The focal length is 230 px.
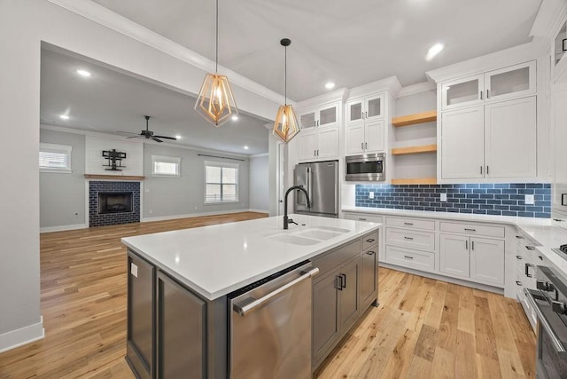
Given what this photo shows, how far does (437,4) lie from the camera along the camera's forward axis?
6.61 ft

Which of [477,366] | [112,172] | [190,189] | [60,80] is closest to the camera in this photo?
[477,366]

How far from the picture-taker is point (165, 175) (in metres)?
8.16

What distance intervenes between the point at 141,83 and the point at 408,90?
4.22 metres

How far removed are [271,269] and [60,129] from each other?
7963 millimetres

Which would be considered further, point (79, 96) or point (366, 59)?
point (79, 96)

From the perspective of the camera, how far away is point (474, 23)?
2.25m

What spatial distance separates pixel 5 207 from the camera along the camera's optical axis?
5.55 feet

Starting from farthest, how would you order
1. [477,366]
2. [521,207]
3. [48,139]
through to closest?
[48,139]
[521,207]
[477,366]

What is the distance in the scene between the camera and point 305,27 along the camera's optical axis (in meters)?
2.34

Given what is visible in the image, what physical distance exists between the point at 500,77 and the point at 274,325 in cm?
374

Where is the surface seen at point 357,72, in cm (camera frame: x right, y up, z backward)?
(106, 167, -326)

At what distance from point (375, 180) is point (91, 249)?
17.7 feet

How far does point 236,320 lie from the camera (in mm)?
913

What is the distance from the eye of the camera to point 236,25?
2.29 meters

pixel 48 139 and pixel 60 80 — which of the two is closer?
pixel 60 80

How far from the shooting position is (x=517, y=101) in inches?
103

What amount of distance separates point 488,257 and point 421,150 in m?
1.58

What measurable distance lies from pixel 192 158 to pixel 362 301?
8350 mm

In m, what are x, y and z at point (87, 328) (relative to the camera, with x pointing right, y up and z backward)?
(-1.76, -1.25, -2.04)

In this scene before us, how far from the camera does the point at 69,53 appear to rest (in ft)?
6.61

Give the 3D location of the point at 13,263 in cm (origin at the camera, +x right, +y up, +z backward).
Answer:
(-205, -56, -173)

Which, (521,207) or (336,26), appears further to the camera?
(521,207)
